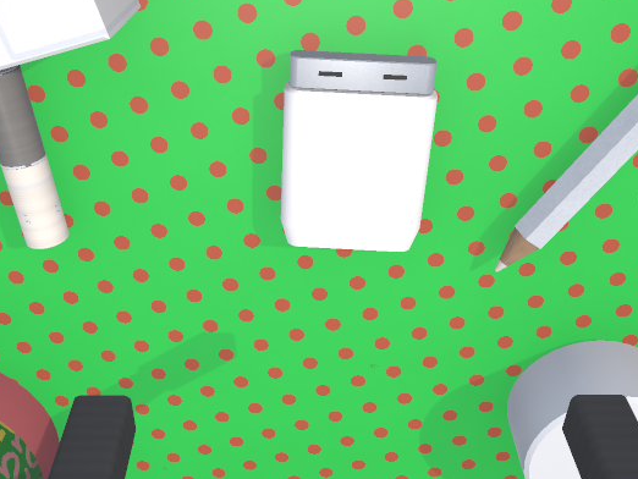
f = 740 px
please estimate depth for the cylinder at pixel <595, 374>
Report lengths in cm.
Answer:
19.2
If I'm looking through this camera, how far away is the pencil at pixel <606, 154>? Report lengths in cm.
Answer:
16.7
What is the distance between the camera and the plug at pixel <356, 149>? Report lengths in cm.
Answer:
16.7
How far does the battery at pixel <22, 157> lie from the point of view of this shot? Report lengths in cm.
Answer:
16.9
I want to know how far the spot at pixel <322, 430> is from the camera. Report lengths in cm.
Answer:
22.4
